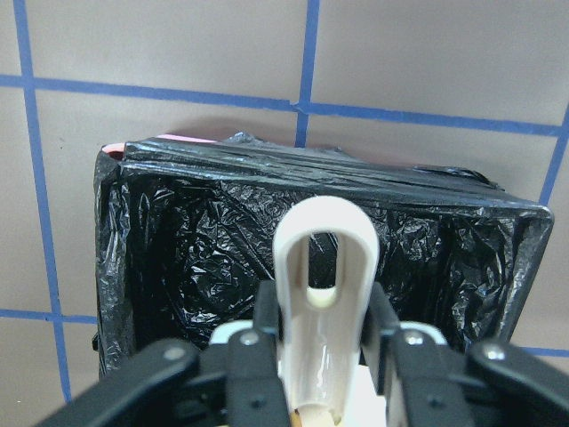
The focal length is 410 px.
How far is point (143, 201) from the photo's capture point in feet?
1.016

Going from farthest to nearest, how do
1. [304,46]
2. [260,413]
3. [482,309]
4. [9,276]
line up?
[9,276]
[304,46]
[482,309]
[260,413]

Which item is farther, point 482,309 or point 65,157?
point 65,157

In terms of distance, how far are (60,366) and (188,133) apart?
0.313 meters

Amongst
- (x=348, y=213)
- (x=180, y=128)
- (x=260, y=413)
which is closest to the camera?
(x=260, y=413)

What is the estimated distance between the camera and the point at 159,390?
9.3cm

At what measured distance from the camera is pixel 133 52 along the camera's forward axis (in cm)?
35.1

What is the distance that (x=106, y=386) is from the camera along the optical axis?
0.090 metres

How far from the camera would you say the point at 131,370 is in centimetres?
9.5

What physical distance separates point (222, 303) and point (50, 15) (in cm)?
29.2

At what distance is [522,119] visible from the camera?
37.4cm

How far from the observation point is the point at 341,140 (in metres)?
0.380

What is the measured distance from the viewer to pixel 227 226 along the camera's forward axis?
35.5 cm

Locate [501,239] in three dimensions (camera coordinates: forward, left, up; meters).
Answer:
(0.300, -0.156, -0.020)

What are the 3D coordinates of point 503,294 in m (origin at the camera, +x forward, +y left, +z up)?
(0.312, -0.163, -0.062)

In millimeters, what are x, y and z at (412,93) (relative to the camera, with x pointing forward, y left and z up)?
(366, -111, 106)

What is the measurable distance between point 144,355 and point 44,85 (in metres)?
0.353

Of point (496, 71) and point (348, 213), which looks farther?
point (496, 71)

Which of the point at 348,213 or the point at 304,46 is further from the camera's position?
the point at 304,46

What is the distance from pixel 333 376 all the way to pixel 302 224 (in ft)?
0.263

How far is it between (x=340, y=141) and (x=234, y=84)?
0.109m

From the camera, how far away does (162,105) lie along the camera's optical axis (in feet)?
1.212

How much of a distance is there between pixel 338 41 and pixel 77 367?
444 millimetres
